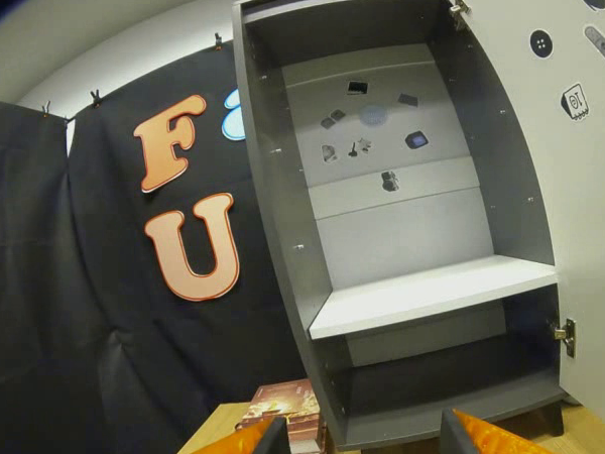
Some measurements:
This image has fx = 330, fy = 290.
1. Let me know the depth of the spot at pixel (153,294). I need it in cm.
~92.9 centimeters
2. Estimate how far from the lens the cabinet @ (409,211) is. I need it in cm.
~63.7 centimeters
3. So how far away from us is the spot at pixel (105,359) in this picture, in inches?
~31.5 inches
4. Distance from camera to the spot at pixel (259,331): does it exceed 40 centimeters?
yes
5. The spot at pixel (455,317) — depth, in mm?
~568 millimeters
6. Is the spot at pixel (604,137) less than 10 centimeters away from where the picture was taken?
no
